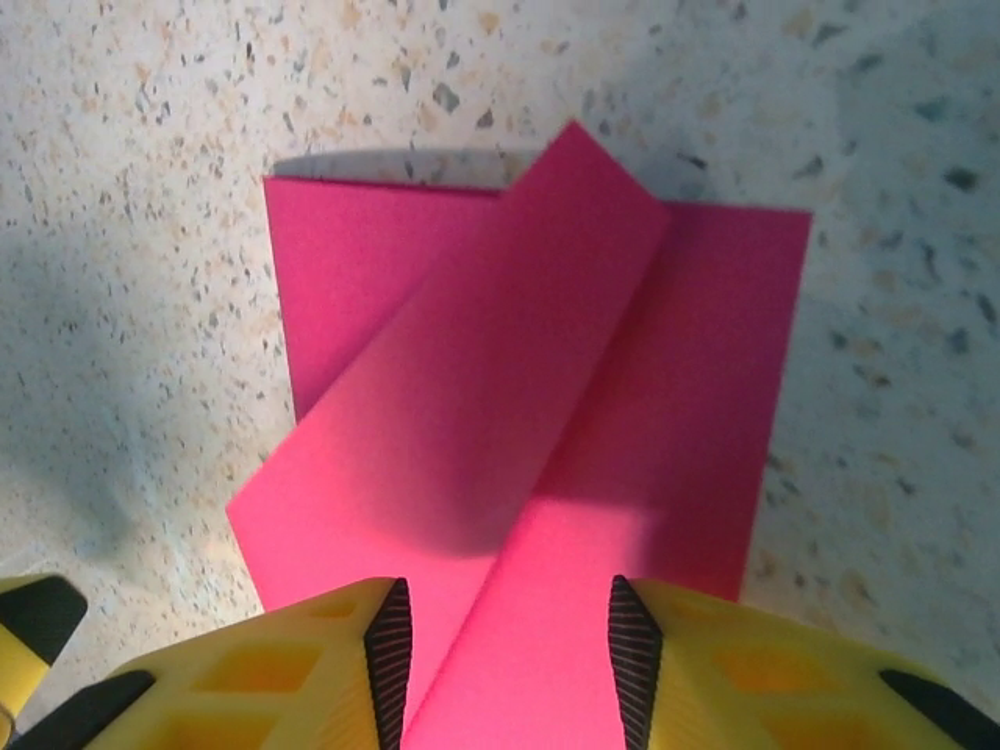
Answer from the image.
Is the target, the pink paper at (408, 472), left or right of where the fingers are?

Left, as far as I can tell.

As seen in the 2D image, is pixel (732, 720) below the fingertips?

Yes.

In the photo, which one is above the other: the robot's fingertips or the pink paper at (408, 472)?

In the photo, the pink paper at (408, 472) is above the robot's fingertips.

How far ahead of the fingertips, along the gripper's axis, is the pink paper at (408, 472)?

Roughly 2.2 cm.

